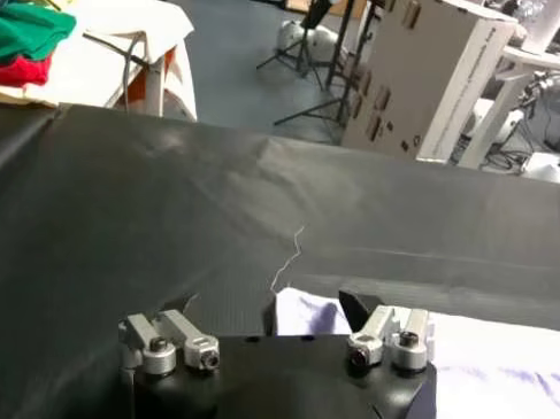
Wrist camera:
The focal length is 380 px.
1. Give me the depth of the spot at pixel x=93, y=229. Give it in cm. Round it. Use a full sentence.
In this image, the depth of the spot at pixel x=93, y=229 is roughly 25 cm.
2. Measure how far the spot at pixel x=477, y=380 and the spot at pixel x=82, y=287 are from each other. Give it in cm. Round it. Use a full sentence.
As the crow flies, the spot at pixel x=477, y=380 to the spot at pixel x=82, y=287 is 23 cm.
3. Do you think the spot at pixel x=83, y=214 or the spot at pixel x=477, y=380 is closer to the camera? Use a full sentence.
Between the spot at pixel x=477, y=380 and the spot at pixel x=83, y=214, the nearer to the camera turns out to be the spot at pixel x=477, y=380.
4. In three-dimensional space, how far apart are the spot at pixel x=51, y=30 and the spot at pixel x=93, y=229, in cm? Round it. Use a full sentence.
distance from the spot at pixel x=51, y=30 to the spot at pixel x=93, y=229 is roughly 34 cm
